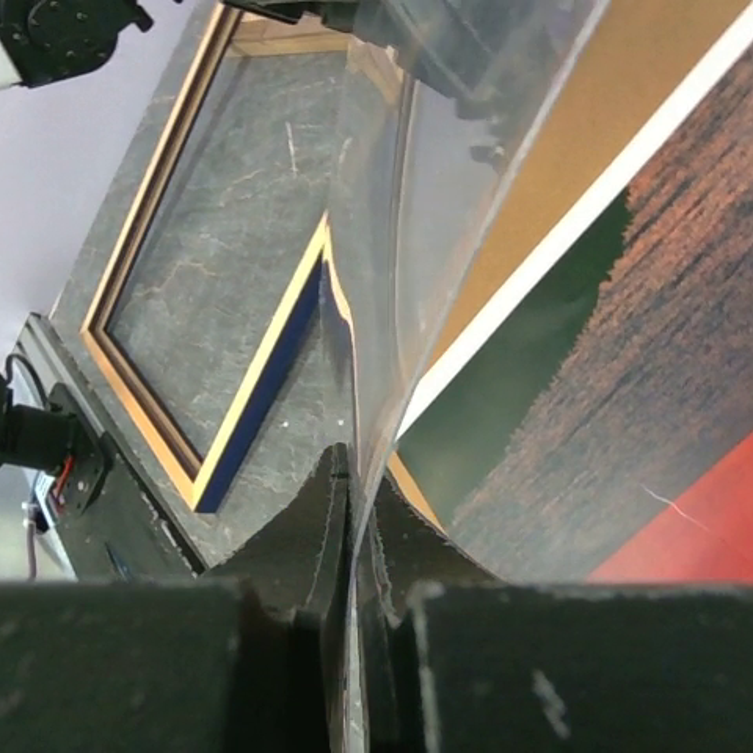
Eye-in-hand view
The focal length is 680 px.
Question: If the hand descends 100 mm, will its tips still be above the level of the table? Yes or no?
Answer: yes

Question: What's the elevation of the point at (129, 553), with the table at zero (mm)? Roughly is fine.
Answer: 0 mm

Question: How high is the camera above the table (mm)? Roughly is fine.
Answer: 301 mm

